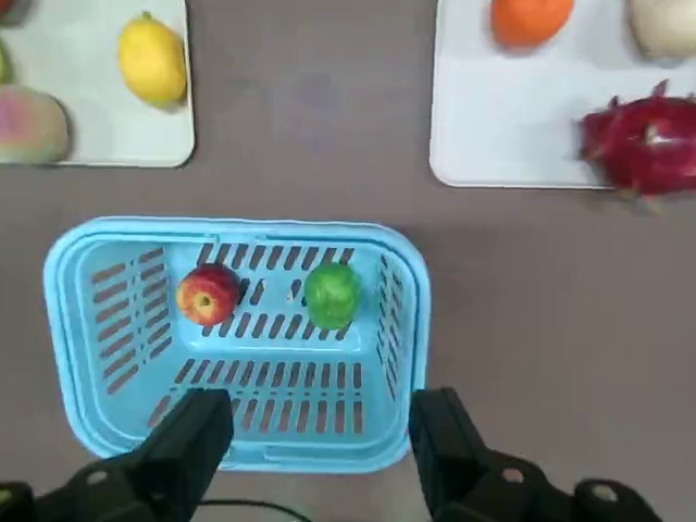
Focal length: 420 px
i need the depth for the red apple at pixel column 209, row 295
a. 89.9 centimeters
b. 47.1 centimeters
b
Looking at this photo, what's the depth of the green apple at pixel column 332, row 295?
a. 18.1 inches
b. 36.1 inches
a
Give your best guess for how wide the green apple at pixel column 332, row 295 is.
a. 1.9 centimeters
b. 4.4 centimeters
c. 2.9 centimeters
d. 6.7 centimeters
d
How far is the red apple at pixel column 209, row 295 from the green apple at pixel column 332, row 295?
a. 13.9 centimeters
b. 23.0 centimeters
a
